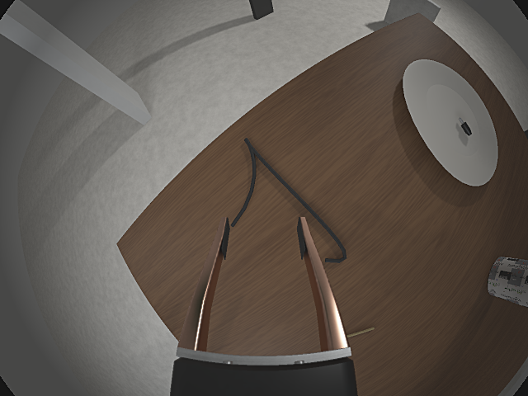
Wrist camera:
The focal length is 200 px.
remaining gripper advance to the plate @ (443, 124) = 0.097 meters.
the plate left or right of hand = Right.
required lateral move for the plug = Right.
